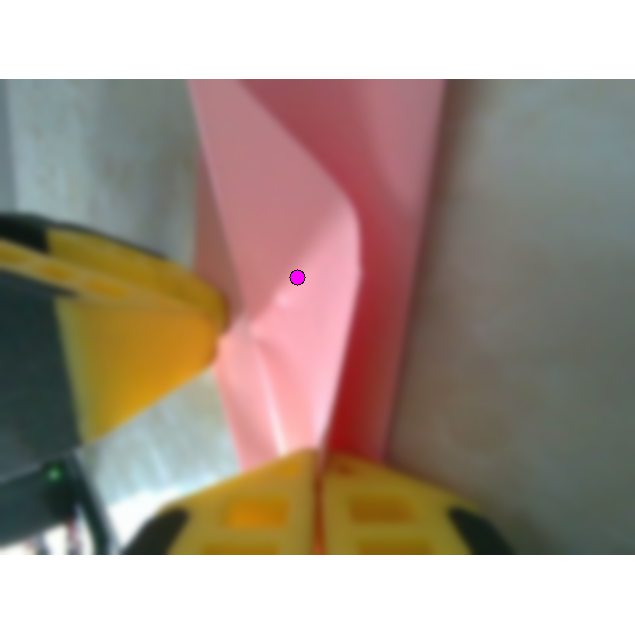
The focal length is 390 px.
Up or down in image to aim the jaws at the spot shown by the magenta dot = up
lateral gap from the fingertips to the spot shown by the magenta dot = 0.5 centimetres to the left
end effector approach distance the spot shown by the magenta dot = 1.9 centimetres
